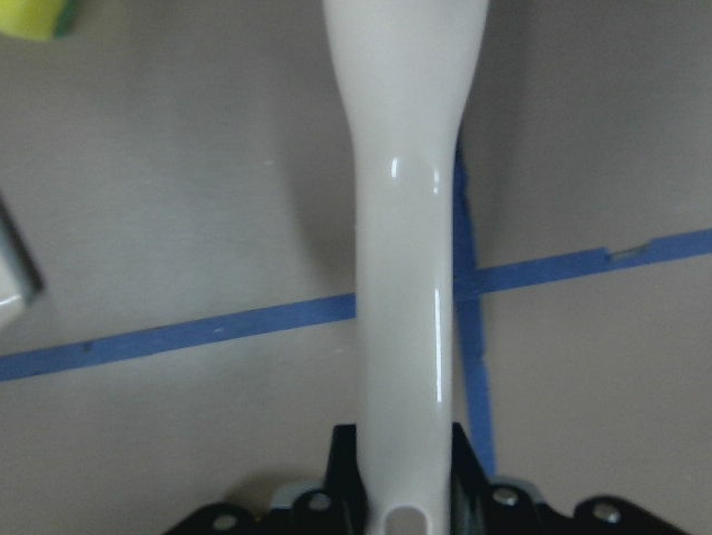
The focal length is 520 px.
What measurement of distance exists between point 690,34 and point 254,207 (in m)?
0.155

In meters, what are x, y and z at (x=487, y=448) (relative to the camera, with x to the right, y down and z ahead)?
(0.054, 0.075, 0.214)

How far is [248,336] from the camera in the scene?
0.189m

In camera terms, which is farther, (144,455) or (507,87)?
(144,455)

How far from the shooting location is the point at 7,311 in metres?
0.179

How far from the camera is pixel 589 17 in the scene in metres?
0.164

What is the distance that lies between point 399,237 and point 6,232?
135 mm

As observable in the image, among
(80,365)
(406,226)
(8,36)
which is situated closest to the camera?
(406,226)

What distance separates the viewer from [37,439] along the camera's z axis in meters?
0.196

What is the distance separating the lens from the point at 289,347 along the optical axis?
0.192 m

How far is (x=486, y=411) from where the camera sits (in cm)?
20.8

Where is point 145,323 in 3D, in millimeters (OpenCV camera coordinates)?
(-74, 20, 185)

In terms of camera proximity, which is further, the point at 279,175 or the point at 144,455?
the point at 144,455

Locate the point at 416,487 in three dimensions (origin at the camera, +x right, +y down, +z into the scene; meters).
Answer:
(0.014, 0.051, 0.122)

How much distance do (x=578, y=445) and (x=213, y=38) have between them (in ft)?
0.681

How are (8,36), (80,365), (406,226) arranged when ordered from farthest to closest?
(80,365)
(8,36)
(406,226)

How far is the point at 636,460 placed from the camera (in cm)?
22.3

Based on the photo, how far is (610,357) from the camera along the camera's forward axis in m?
0.205

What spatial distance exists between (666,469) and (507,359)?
0.097 metres

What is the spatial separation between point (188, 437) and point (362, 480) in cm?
10.1

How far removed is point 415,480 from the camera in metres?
0.122

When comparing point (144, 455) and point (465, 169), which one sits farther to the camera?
point (144, 455)

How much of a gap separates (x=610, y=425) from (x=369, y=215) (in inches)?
6.36
